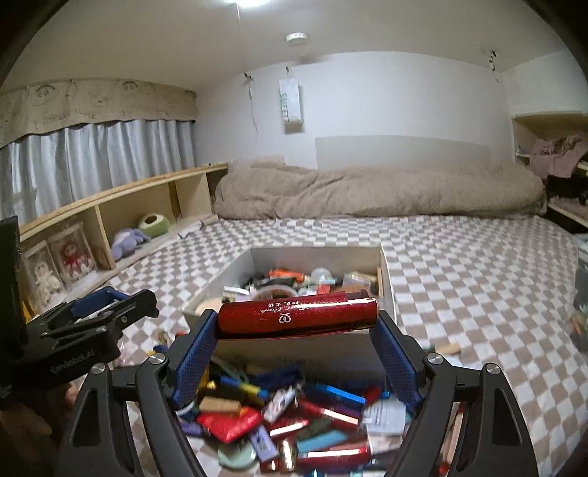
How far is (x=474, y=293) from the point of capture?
15.96 inches

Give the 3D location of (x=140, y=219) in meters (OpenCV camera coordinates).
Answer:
(-0.822, -0.172, 0.983)

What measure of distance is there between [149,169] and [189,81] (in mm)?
670

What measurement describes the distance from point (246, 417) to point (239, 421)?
11mm

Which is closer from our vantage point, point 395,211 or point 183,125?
point 395,211

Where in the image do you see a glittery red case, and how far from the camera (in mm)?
(298,316), 101 mm

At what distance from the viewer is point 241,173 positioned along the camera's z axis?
119.9 cm

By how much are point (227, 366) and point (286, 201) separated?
3.086 feet

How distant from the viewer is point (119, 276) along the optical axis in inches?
24.73

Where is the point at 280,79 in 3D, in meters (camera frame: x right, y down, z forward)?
(-0.101, -1.095, 1.125)

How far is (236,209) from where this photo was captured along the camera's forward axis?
1.159 m

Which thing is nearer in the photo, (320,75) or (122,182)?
(122,182)

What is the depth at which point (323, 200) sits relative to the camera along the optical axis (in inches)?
42.91

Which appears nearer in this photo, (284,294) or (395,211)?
(284,294)

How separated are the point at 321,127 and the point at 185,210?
0.972 m

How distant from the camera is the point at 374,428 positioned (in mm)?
195

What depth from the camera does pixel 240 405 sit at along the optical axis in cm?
23.7

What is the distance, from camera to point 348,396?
22.7 cm
